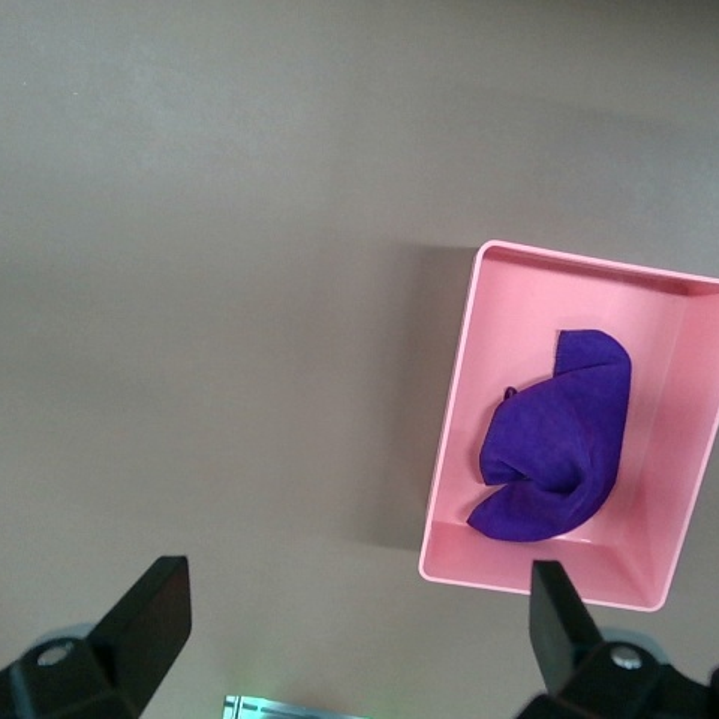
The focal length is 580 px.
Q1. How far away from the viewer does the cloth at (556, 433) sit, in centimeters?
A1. 58.0

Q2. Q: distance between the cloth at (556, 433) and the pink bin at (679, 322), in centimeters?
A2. 17.2

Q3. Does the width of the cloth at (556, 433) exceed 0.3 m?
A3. No.

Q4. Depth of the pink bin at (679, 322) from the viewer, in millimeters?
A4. 591

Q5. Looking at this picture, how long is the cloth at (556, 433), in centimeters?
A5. 22.5

